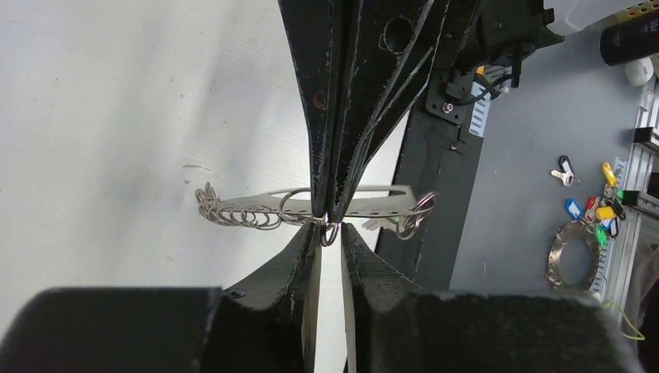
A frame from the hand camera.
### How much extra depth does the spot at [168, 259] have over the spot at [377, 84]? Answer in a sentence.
Compared with the spot at [377, 84], the spot at [168, 259] is farther from the lens by 0.23 m.

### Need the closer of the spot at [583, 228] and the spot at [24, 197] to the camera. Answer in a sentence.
The nearer to the camera, of the spot at [583, 228] and the spot at [24, 197], is the spot at [24, 197].

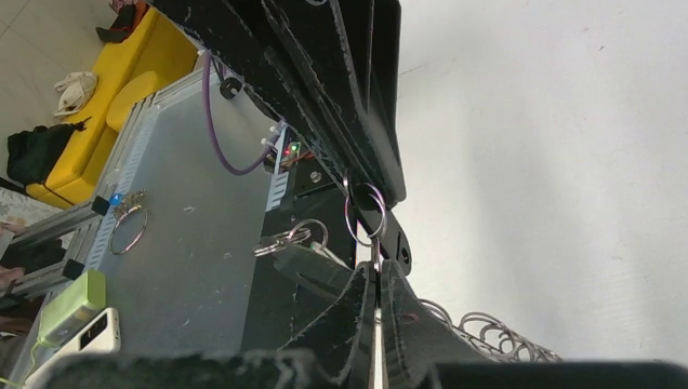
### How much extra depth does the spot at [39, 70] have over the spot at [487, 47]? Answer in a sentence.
Compared with the spot at [487, 47], the spot at [39, 70] is farther from the lens by 2.13 m.

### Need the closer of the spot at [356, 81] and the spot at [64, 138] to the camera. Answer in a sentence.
The nearer to the camera, of the spot at [356, 81] and the spot at [64, 138], is the spot at [356, 81].

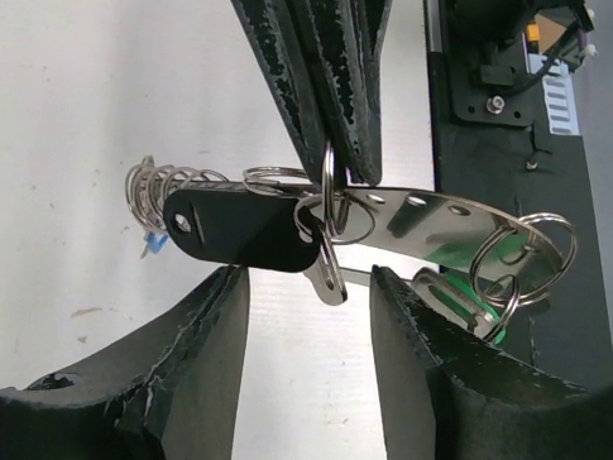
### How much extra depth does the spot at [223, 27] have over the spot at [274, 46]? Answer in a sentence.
Compared with the spot at [274, 46], the spot at [223, 27] is farther from the lens by 0.31 m.

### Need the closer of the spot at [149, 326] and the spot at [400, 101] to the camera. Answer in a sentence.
The nearer to the camera, of the spot at [149, 326] and the spot at [400, 101], is the spot at [149, 326].

